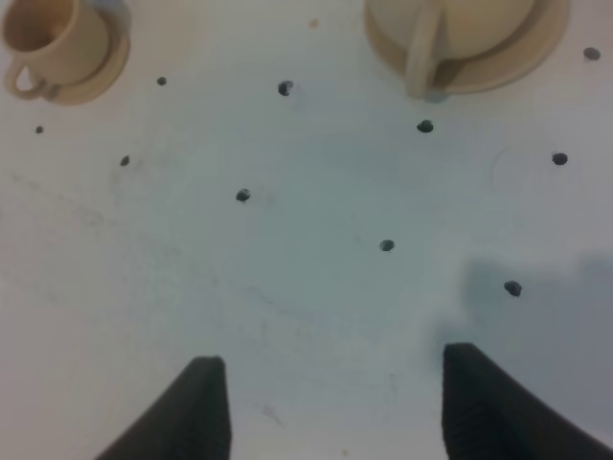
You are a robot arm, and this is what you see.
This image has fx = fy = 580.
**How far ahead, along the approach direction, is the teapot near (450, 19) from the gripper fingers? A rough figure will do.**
19 centimeters.

